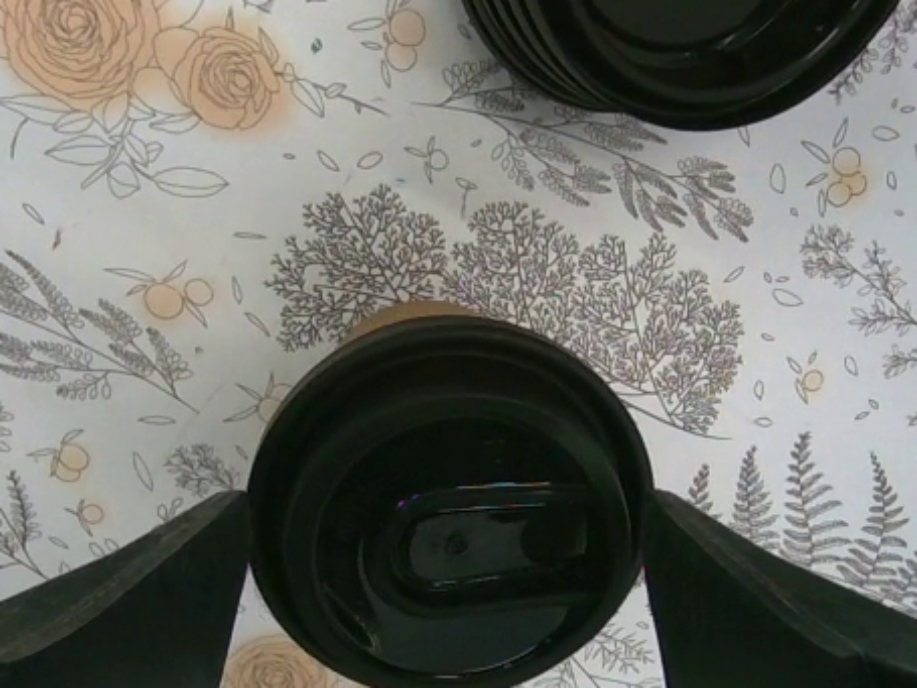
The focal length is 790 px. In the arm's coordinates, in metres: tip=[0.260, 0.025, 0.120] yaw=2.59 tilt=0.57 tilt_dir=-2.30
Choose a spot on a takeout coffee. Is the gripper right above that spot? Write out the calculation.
Takeout coffee: at (446, 529)
Where the gripper would land: (440, 497)
Gap right in the image ≈ 0.001 m
Gap up in the image ≈ -0.008 m
Image right, in the arm's axes = (cos(yaw), sin(yaw)) = (cos(2.59), sin(2.59)) = (-0.852, 0.524)
Image up, in the arm's axes = (-sin(yaw), cos(yaw)) = (-0.524, -0.852)
Move = gap right × image right + gap up × image up = 0.001 × (-0.852, 0.524) + (-0.008) × (-0.524, -0.852) = (0.003, 0.007) m
Goal = tip + move = (0.260, 0.025) + (0.003, 0.007) = (0.263, 0.032) m
Length of the move = √(0.003² + 0.007²) = 0.008 m
Lined up (within 0.02 m)? 0.008 < 0.02, so yes
